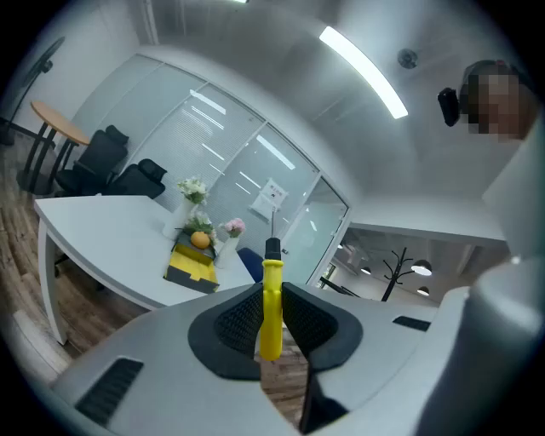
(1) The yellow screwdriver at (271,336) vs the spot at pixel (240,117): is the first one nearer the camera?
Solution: yes
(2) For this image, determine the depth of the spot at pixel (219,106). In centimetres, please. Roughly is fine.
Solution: 136
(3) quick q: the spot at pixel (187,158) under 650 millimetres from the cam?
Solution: no
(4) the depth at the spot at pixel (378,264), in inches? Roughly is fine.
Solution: 156
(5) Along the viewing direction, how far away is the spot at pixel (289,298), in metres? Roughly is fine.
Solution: 0.09
